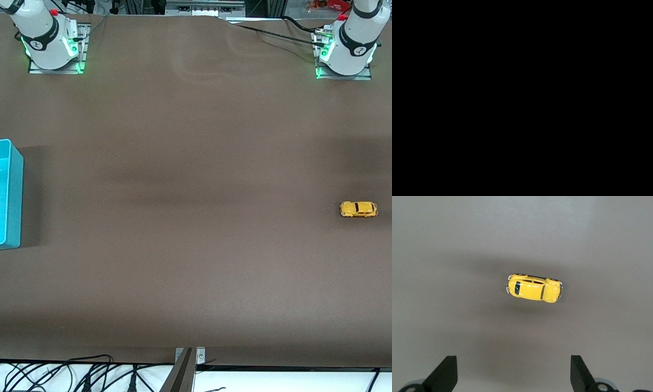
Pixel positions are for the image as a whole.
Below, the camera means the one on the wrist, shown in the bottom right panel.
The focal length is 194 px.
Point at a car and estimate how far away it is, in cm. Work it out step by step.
Location: (533, 288)
Edge pixels: (506, 283), (561, 292)
Apparent size = √((561 − 506)² + (292 − 283)²) = 56 px
True size ≈ 10.9 cm
Distance from the camera = focal length × true size / apparent size = 194 × 10.9 / 56 = 37.8 cm
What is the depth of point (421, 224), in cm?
37.2
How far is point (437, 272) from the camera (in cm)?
39.7
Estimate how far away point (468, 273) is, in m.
0.40
